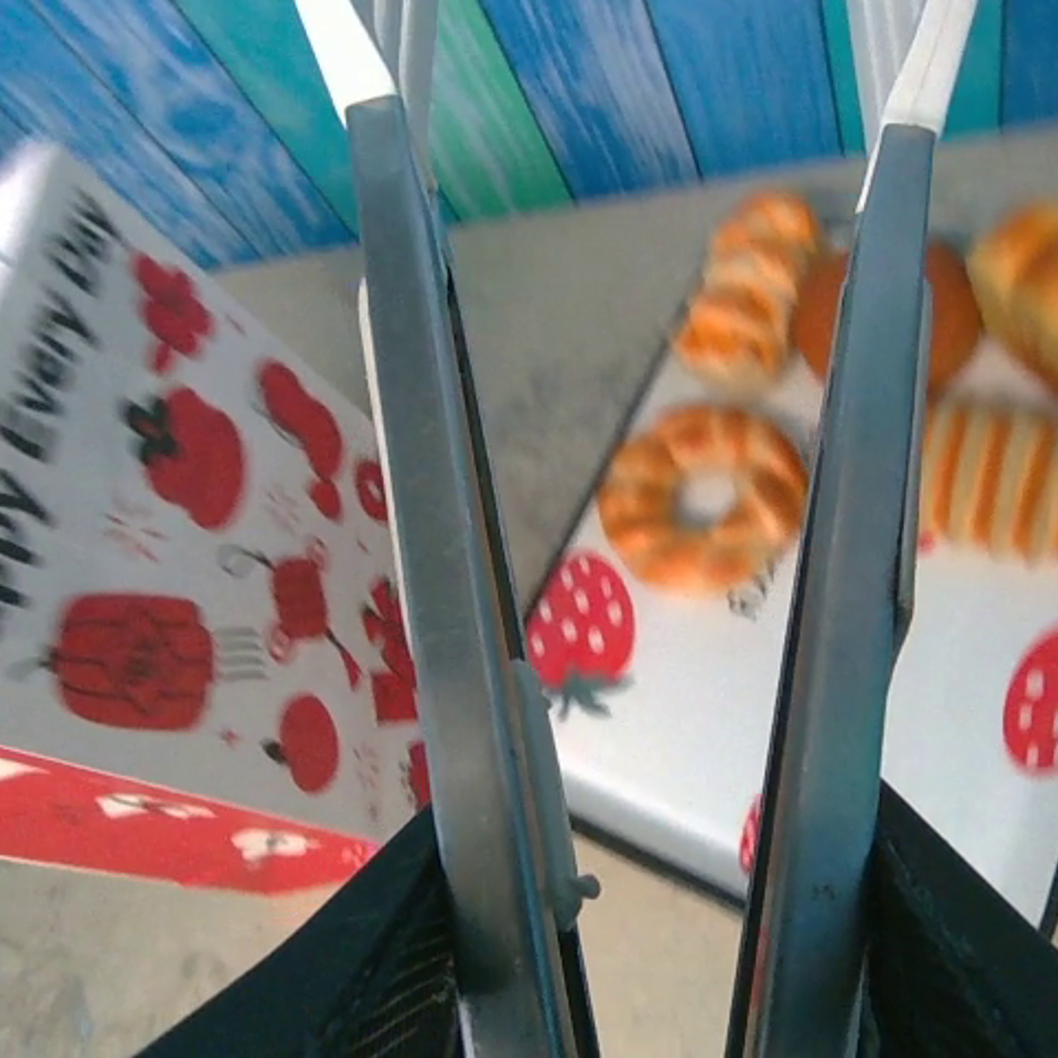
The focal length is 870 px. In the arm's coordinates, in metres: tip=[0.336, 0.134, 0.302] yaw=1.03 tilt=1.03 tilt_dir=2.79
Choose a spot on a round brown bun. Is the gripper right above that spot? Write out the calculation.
Round brown bun: at (818, 298)
Spot straight below the gripper: (663, 818)
Offset right in the image ≈ 0.007 m
Offset up in the image ≈ 0.298 m
Image right, in the arm's axes = (cos(yaw), sin(yaw)) = (cos(1.03), sin(1.03)) = (0.515, 0.857)
Image up, in the arm's axes = (-sin(yaw), cos(yaw)) = (-0.857, 0.515)
Move = offset right × image right + offset up × image up = 0.007 × (0.515, 0.857) + 0.298 × (-0.857, 0.515) = (-0.252, 0.159) m
Goal = tip + move = (0.336, 0.134) + (-0.252, 0.159) = (0.084, 0.293) m
Length of the move = √((-0.252)² + 0.159²) = 0.298 m
Lined up (within 0.02 m)? 0.298 ≥ 0.02, so no
